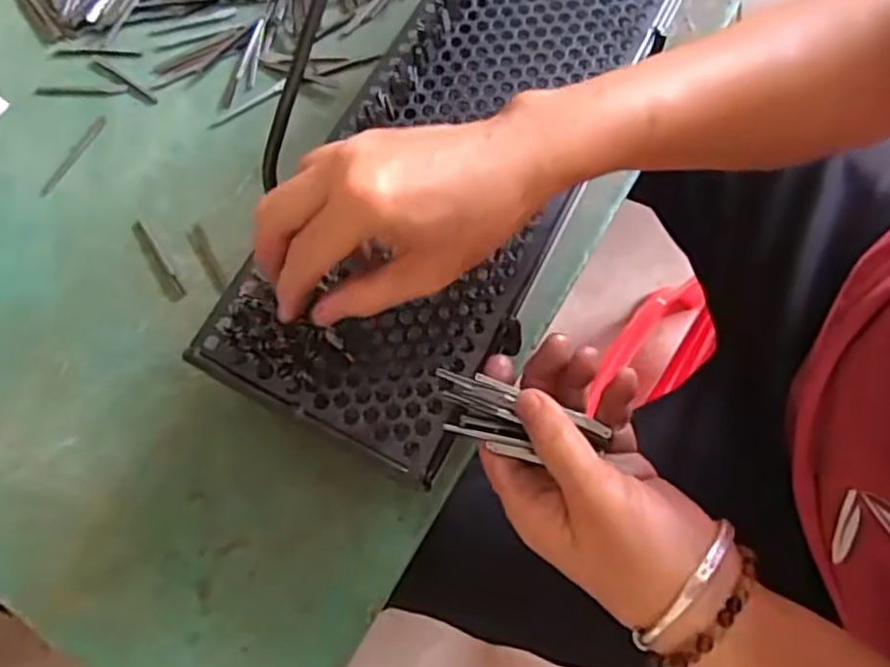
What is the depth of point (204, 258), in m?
0.459
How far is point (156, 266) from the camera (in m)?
0.455
